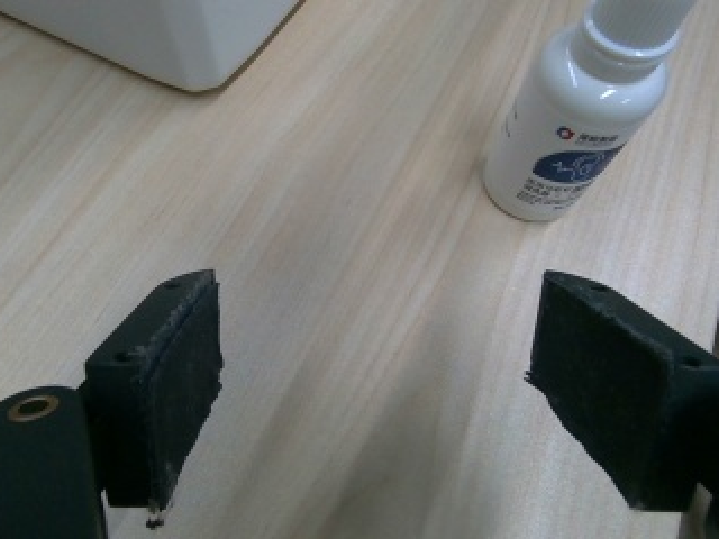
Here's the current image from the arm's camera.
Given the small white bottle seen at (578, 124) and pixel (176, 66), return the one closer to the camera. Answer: the small white bottle seen at (578, 124)
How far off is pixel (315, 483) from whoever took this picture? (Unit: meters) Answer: approx. 0.127 meters
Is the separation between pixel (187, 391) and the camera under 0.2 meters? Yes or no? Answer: yes
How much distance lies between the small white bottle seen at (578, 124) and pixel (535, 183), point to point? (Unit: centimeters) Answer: approx. 2.5 centimeters
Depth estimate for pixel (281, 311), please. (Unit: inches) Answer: approx. 5.7 inches
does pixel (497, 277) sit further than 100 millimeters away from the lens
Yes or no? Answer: yes
